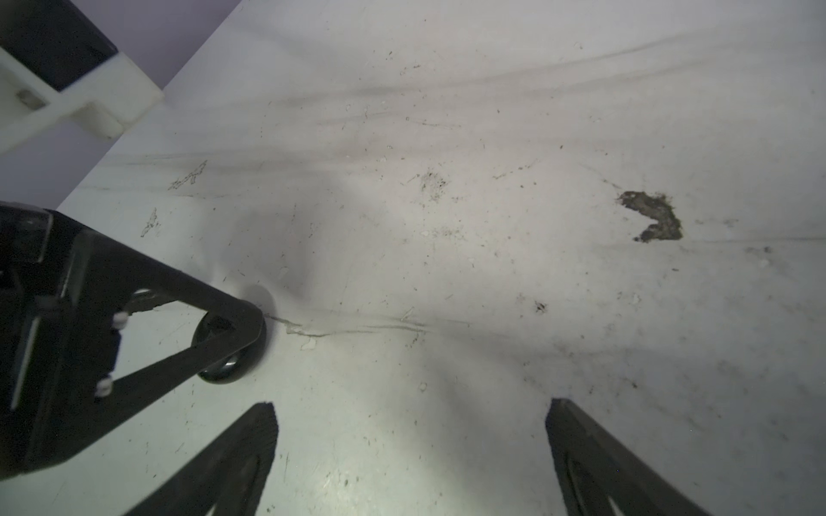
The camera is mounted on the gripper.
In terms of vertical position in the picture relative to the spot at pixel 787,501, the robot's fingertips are further up.
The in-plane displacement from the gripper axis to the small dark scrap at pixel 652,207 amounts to 0.127 m to the right and 0.040 m up.
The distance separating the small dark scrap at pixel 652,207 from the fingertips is 0.158 m.
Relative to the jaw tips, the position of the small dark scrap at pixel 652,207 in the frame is higher.
